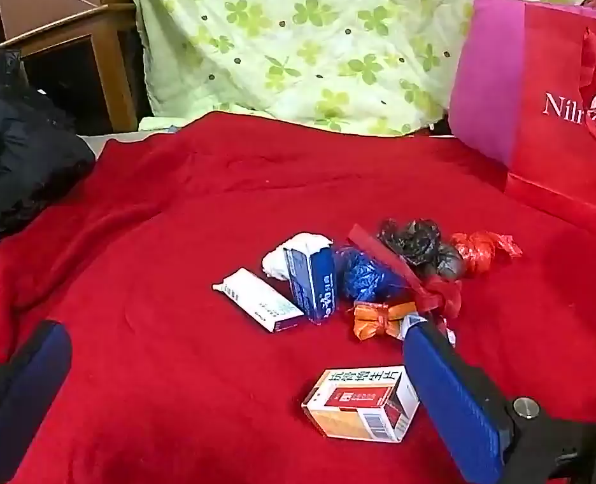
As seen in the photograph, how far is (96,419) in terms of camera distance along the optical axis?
342 millimetres

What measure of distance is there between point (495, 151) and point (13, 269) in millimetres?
905

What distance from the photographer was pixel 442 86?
100.6 centimetres

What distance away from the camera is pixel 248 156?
2.648 ft

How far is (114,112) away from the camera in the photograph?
1015 millimetres

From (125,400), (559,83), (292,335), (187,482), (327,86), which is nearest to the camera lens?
(187,482)

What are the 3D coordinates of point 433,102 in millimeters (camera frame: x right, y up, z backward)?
(400, 388, -1026)

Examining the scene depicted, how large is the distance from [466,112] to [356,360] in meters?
0.655

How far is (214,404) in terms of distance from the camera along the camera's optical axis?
0.361 meters

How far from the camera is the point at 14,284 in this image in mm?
456

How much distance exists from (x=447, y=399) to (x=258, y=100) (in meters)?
1.025

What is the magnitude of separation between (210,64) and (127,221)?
66.7cm

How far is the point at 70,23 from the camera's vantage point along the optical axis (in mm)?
835

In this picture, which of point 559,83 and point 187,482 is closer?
point 187,482

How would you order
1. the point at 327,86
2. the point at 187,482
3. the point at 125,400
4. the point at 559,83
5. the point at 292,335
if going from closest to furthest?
the point at 187,482 < the point at 125,400 < the point at 292,335 < the point at 559,83 < the point at 327,86

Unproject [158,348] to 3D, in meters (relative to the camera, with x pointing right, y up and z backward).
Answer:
(-0.157, -0.125, -0.420)

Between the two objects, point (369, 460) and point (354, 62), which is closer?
point (369, 460)

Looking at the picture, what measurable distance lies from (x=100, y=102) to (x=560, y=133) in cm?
114.0

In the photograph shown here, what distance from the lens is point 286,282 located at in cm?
51.3

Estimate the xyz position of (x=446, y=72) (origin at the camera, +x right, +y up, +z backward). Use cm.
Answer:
(43.3, 45.8, -96.9)

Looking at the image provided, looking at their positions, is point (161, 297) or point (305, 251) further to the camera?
point (161, 297)

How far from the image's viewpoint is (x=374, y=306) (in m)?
0.412

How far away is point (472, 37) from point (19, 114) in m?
0.946
